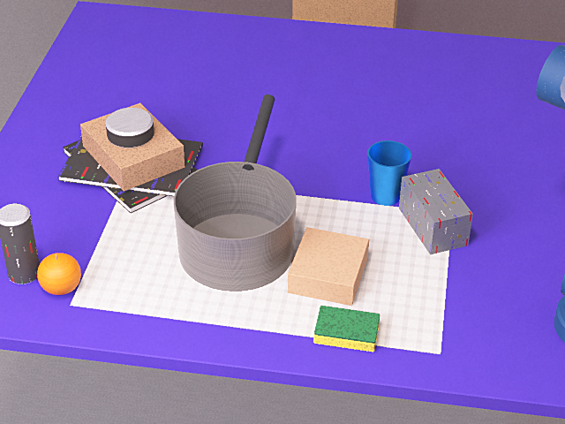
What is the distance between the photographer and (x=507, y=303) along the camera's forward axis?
1771 millimetres

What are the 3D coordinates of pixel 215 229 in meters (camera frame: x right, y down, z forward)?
(-0.115, 0.030, 1.896)

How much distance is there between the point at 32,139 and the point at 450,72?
2.836 ft

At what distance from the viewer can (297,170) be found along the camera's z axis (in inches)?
80.01

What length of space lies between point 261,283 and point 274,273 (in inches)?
1.10

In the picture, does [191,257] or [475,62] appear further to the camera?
[475,62]

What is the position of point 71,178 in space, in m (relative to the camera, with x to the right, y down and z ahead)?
(-0.378, -0.060, 1.971)

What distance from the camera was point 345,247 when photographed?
1.802m

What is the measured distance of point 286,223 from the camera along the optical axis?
1.747m

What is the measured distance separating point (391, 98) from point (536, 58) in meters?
0.355

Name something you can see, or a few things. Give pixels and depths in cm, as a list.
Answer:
- sponge (347, 328): 168.9 cm
- can (18, 244): 173.3 cm

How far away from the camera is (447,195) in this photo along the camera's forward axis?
6.110 feet

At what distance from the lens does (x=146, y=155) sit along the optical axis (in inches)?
76.37

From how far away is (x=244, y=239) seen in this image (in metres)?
1.710

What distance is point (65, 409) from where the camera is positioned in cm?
269.8

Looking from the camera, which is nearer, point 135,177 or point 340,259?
point 340,259

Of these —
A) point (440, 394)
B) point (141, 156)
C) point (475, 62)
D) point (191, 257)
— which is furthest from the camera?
point (475, 62)

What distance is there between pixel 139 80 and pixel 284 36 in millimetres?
347
